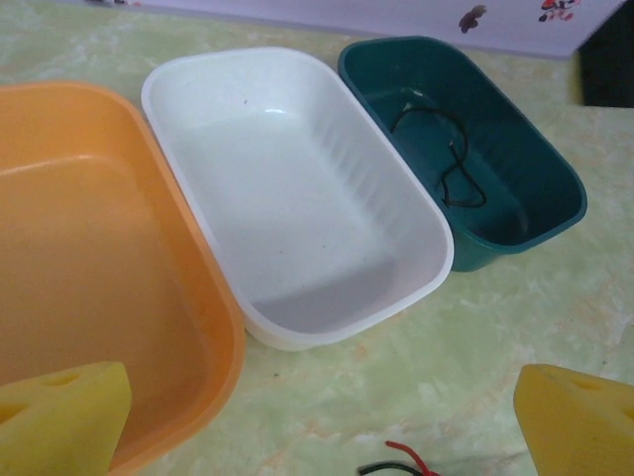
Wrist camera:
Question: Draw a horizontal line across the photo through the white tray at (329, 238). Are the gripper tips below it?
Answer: Yes.

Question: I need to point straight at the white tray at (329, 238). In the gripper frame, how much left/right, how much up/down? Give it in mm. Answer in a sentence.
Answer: The alignment correction needed for the white tray at (329, 238) in the gripper's own frame is 5 mm to the right and 86 mm down.

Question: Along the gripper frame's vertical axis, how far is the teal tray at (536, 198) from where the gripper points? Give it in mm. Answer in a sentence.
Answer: The up/down offset of the teal tray at (536, 198) from the tool axis, in the end effector's frame, is 80 mm down.

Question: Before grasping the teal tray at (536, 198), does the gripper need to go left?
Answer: No.

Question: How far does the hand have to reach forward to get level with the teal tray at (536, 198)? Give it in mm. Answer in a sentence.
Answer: Only counting the approach direction, the teal tray at (536, 198) is forward of the fingertip plane by 287 mm.

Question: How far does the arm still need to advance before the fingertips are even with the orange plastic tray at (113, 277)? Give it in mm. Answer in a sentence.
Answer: Along where the gripper points, the separation between its tips and the orange plastic tray at (113, 277) is 145 mm.

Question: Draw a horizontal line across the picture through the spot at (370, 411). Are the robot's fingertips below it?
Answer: No.

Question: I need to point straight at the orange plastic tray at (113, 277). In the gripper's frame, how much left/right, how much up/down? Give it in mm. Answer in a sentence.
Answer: To center the orange plastic tray at (113, 277) on the tool axis, the gripper moves 142 mm to the left and 79 mm down.

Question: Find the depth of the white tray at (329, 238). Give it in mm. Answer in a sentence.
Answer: The range from the camera to the white tray at (329, 238) is 325 mm.

